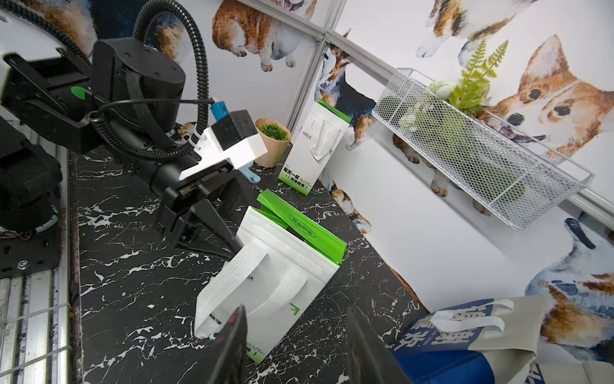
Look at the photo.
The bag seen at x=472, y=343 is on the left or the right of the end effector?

Right

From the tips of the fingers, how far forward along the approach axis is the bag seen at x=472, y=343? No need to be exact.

14 centimeters

